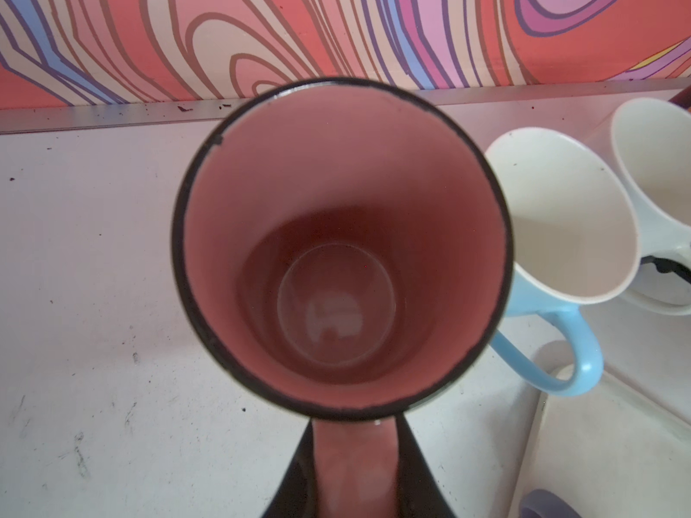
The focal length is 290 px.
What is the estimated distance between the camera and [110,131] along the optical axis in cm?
22.5

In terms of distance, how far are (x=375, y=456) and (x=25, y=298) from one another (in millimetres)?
235

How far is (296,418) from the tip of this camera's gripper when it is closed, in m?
0.10

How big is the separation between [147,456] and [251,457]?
0.06 metres

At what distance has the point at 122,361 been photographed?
0.18 meters

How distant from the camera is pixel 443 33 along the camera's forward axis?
0.26 m

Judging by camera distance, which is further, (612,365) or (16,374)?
(612,365)

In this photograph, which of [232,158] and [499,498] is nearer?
[232,158]

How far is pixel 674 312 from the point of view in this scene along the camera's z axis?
15.9 cm

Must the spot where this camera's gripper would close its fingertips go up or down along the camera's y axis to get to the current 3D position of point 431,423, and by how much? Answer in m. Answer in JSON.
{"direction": "down", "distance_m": 0.052}

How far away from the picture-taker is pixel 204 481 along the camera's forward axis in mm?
169

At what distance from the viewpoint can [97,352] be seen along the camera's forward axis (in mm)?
181

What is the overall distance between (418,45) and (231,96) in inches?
7.01

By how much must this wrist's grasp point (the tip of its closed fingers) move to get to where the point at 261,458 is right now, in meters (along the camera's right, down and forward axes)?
(-0.052, 0.061, 0.080)

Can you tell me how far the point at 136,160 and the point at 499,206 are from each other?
252 mm

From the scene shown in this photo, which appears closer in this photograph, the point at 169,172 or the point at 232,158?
the point at 232,158

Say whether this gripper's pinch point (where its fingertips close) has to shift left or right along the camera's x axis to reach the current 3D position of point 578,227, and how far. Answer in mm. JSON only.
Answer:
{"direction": "right", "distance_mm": 124}

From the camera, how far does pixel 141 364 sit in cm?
18.2

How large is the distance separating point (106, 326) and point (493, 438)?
0.851 ft

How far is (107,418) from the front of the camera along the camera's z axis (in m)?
0.17

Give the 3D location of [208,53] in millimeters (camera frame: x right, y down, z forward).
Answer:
(-109, -153, 233)

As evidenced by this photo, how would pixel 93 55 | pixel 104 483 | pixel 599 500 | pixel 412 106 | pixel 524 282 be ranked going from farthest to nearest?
pixel 93 55
pixel 599 500
pixel 104 483
pixel 524 282
pixel 412 106

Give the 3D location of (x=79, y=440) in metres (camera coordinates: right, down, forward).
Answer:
(-0.147, 0.094, 0.167)

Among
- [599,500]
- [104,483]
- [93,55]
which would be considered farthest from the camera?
[93,55]

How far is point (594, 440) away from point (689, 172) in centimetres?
17.5

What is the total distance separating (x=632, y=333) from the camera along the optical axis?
0.23 metres

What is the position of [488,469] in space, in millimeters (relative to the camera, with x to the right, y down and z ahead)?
(93, 128, 188)
